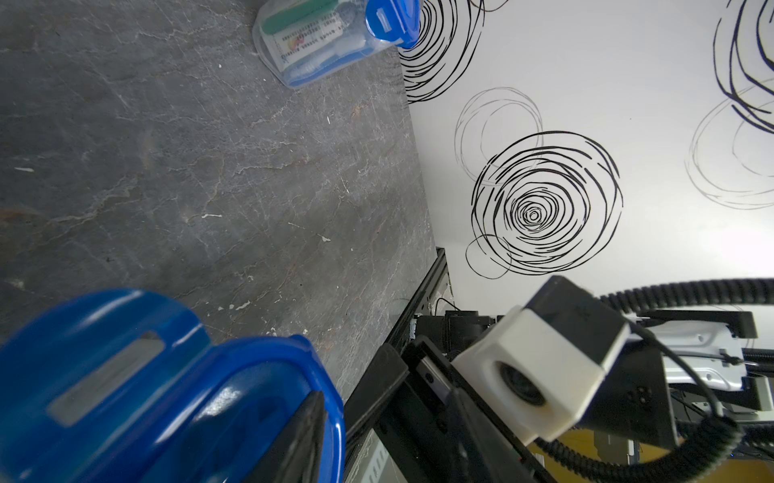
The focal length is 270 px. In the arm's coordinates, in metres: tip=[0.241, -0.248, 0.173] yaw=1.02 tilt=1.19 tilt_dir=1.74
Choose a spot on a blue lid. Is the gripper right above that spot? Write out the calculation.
Blue lid: pixel (391, 15)
Spot straight below the gripper: (154, 354)
Error right in the image ≈ 0.066 m
Error up in the image ≈ 0.237 m
Image right, in the arm's axes = (cos(yaw), sin(yaw)) = (cos(1.02), sin(1.02)) = (0.523, 0.852)
Image up, in the arm's axes = (-sin(yaw), cos(yaw)) = (-0.852, 0.523)
Move = error right × image right + error up × image up = 0.066 × (0.523, 0.852) + 0.237 × (-0.852, 0.523) = (-0.167, 0.180) m
Target = tip + move = (0.241, -0.248) + (-0.167, 0.180) = (0.074, -0.068) m
Length of the move = √((-0.167)² + 0.180²) = 0.246 m
Lined up (within 0.02 m)? 0.246 ≥ 0.02, so no
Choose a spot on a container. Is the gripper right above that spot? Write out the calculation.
Container: pixel (310, 36)
Spot straight below the gripper: (154, 354)
Error right in the image ≈ 0.057 m
Error up in the image ≈ 0.250 m
Image right, in the arm's axes = (cos(yaw), sin(yaw)) = (cos(1.02), sin(1.02)) = (0.523, 0.852)
Image up, in the arm's axes = (-sin(yaw), cos(yaw)) = (-0.852, 0.523)
Move = error right × image right + error up × image up = 0.057 × (0.523, 0.852) + 0.250 × (-0.852, 0.523) = (-0.183, 0.179) m
Target = tip + move = (0.241, -0.248) + (-0.183, 0.179) = (0.058, -0.069) m
Length of the move = √((-0.183)² + 0.179²) = 0.256 m
Lined up (within 0.02 m)? 0.256 ≥ 0.02, so no
